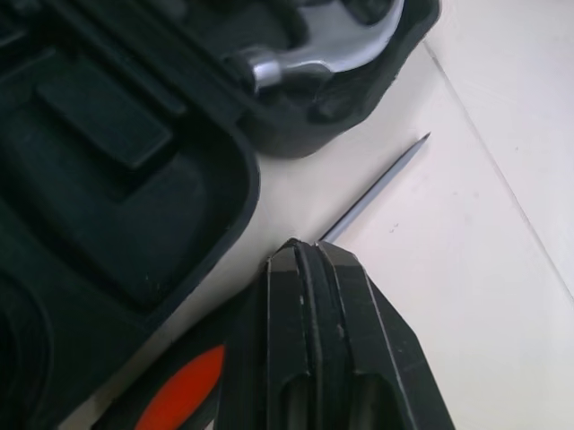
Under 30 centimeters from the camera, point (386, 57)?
Yep.

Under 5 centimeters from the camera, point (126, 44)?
Nope.

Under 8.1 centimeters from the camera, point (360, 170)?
Nope.

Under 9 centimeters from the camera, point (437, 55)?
Nope.

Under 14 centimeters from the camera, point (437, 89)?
Nope.

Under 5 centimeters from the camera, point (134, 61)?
Nope.

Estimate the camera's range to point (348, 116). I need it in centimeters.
13.9

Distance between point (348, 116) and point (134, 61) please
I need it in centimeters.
8.1

